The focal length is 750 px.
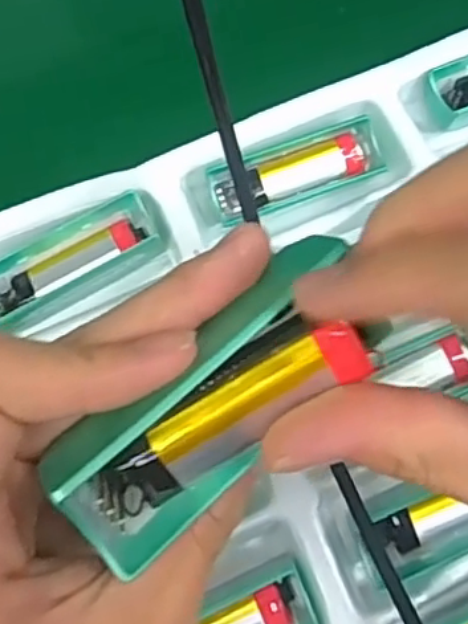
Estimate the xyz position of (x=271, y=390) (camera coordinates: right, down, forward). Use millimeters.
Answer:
(8, 15, 159)

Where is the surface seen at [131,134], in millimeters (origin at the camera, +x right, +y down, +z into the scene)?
(-95, -170, 693)

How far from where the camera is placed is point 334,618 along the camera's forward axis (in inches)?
11.86

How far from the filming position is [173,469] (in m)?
0.164

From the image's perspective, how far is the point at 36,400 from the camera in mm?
151

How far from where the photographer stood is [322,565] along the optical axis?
0.306 meters

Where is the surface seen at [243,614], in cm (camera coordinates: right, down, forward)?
(0.5, 10.9, 30.8)

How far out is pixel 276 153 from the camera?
13.27 inches

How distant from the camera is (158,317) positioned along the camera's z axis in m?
0.169

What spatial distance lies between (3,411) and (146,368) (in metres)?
0.027

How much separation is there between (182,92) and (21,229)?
395 millimetres

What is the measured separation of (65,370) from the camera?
152 mm

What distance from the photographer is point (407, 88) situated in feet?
1.118

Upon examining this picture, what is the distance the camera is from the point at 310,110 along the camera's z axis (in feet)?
1.110
